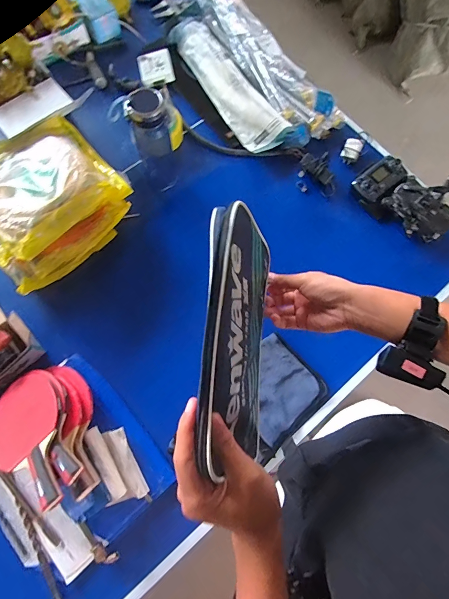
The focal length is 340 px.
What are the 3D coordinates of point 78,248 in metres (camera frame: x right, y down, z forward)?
(-0.316, -0.110, 0.737)

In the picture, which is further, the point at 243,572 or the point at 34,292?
the point at 34,292

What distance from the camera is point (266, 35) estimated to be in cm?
93.6

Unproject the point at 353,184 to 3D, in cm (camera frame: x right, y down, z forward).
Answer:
(31.1, -27.8, 82.3)

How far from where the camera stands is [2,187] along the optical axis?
0.669 meters

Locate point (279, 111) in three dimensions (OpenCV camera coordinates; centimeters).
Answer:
(14.0, -47.3, 86.0)

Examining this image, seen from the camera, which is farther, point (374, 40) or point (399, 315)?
point (374, 40)

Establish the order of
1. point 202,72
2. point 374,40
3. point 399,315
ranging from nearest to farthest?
point 399,315, point 202,72, point 374,40

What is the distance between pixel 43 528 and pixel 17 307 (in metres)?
0.428

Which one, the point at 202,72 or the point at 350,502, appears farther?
the point at 202,72

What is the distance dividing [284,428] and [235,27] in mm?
1040

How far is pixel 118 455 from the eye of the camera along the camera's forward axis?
634 millimetres

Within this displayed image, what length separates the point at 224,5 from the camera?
0.952 meters

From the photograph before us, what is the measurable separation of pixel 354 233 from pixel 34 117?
787 mm

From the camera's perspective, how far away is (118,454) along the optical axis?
0.633 metres

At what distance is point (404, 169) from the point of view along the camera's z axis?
82.4cm

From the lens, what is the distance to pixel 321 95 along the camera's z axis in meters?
0.842

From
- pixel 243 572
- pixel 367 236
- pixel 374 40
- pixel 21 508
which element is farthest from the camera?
pixel 374 40

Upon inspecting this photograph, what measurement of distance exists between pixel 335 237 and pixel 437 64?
4.964ft

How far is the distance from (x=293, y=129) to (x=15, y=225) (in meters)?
0.665

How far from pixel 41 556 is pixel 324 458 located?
0.536m

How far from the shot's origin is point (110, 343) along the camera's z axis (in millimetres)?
755

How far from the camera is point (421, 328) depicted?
0.395m
